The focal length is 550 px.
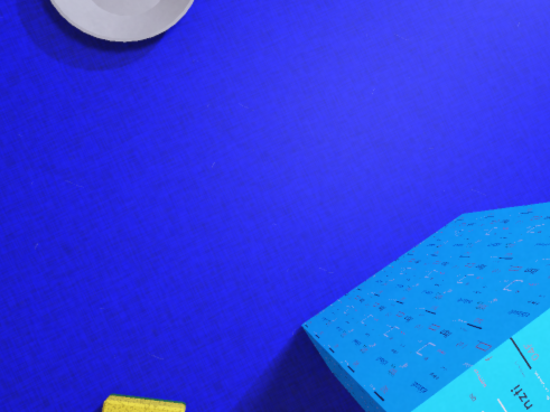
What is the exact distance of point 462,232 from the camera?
486mm

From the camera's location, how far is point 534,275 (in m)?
0.29

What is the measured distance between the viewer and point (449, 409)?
24.1cm

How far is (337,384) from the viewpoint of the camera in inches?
21.06

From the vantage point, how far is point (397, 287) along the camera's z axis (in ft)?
1.47

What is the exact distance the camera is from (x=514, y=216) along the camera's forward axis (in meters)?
0.43

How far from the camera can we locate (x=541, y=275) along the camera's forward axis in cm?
28.9

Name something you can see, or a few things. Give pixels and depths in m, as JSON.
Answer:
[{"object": "box", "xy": [537, 318], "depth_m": 0.248}]

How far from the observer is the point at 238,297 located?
20.95 inches
